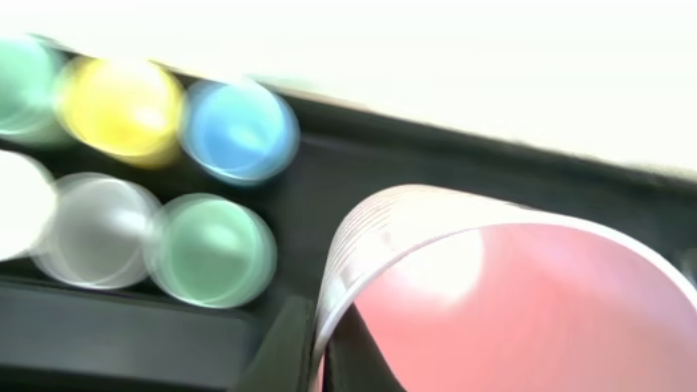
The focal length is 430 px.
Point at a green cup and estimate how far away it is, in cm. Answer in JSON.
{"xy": [213, 247], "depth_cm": 31.4}
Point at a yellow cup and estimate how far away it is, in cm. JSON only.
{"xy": [121, 112], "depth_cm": 32.1}
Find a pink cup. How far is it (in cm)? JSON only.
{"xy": [543, 330], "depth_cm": 13.1}
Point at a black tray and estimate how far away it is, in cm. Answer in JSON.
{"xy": [369, 152], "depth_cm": 41.9}
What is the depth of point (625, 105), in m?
0.352
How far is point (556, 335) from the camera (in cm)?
12.8
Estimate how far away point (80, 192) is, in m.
0.294
